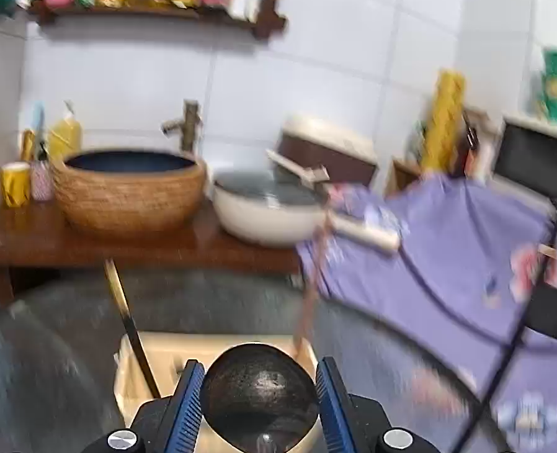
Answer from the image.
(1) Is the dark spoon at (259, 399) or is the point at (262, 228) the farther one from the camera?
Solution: the point at (262, 228)
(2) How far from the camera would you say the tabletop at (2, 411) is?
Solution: roughly 305 mm
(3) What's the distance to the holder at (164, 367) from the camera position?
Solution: roughly 267 mm
